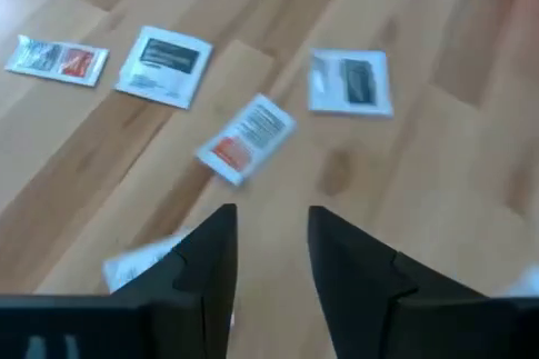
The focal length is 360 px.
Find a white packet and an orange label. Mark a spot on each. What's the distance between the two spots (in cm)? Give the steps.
White packet: at (168, 59), depth ~ 25.4 cm
Orange label: at (229, 149), depth ~ 23.1 cm
Gap in the image plane ~ 7.8 cm
Depth gap = 25.4 - 23.1 = 2.3 cm
Straight-line distance = sqrt(gap in the image plane**2 + depth gap**2) = sqrt(7.8**2 + 2.3**2) = 8.1 cm
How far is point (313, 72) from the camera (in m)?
0.257
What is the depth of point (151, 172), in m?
0.225
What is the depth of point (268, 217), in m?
0.220
